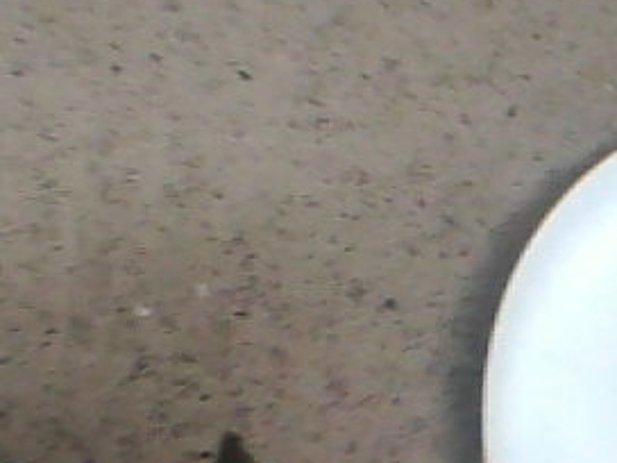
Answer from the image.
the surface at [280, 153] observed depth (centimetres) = 28
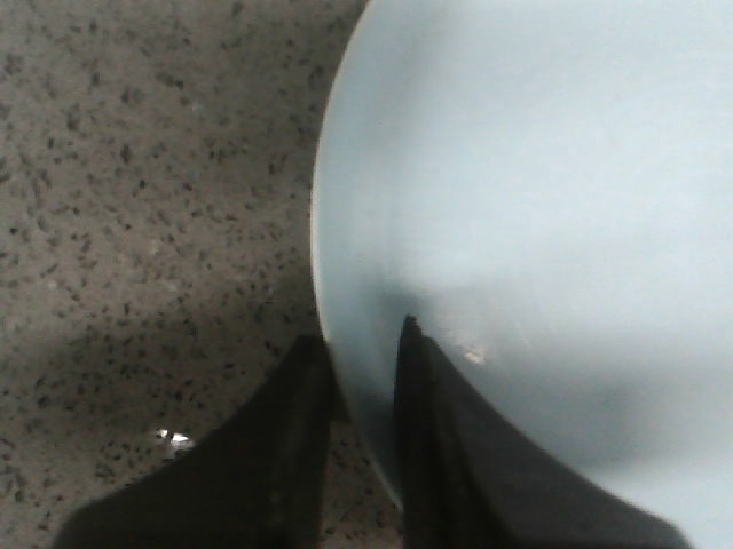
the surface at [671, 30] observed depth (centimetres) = 13
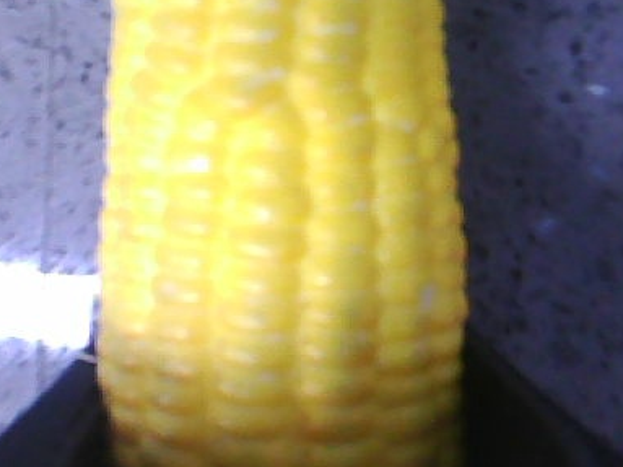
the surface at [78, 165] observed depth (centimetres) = 14
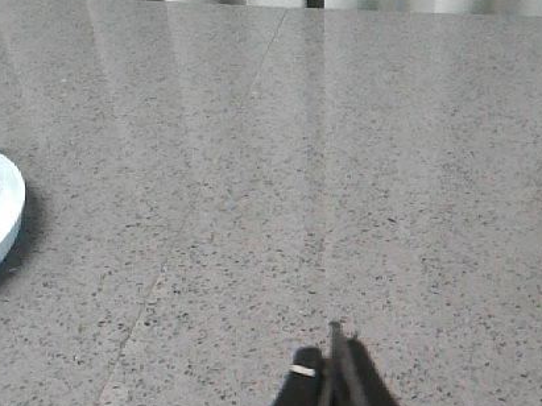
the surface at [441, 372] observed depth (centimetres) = 29
